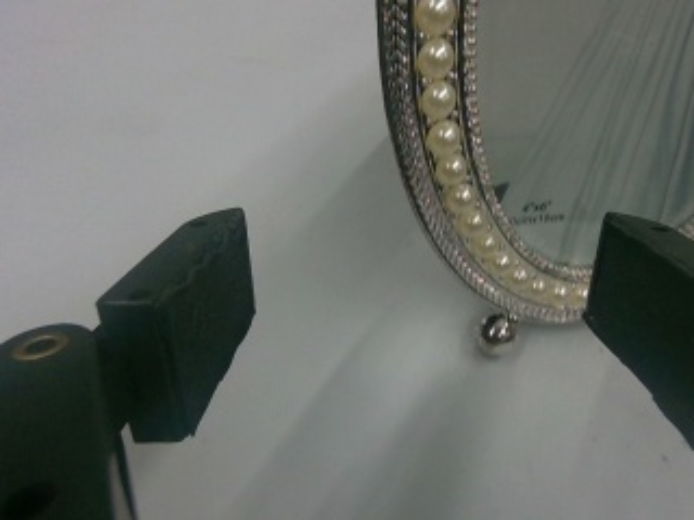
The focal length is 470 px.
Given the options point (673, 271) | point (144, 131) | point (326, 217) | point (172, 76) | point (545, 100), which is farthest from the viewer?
point (172, 76)

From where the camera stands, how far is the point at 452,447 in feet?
0.399

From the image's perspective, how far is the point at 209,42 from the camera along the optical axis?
0.240m

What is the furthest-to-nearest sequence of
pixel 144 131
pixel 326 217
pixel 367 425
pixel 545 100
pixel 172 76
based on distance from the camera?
1. pixel 172 76
2. pixel 144 131
3. pixel 326 217
4. pixel 367 425
5. pixel 545 100

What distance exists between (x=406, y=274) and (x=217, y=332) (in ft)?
0.268

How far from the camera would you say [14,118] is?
0.197m

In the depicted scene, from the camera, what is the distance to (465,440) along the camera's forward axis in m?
0.123

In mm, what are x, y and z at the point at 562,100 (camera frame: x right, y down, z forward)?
(50, -37, 104)

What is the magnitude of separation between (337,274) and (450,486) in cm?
7.1

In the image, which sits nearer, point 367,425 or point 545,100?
point 545,100

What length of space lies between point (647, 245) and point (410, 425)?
2.97 inches

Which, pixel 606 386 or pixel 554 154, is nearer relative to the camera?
pixel 554 154

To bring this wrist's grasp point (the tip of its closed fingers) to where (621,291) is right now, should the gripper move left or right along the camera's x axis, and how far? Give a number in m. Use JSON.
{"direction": "right", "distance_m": 0.036}

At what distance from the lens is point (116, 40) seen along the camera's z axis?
23.6 cm

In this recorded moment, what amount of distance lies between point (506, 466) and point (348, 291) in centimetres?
6.8

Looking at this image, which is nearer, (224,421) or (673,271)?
(673,271)

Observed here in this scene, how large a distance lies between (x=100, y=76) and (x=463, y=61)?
0.615ft

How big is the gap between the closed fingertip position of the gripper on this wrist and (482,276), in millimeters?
24

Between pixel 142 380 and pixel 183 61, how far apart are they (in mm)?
196

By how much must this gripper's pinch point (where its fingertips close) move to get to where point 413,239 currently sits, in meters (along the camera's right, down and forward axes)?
(0.009, -0.003, 0.058)

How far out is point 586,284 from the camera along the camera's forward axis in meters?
0.124

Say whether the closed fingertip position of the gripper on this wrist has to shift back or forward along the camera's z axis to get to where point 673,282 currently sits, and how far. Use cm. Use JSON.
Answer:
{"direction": "back", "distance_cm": 3.4}

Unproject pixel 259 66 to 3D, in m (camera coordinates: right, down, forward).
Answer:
(-0.041, -0.092, 0.228)

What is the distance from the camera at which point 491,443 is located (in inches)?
4.81

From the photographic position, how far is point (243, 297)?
0.320 ft

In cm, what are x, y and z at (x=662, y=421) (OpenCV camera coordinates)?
(9.0, 4.6, 12.5)

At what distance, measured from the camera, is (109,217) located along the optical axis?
0.548ft
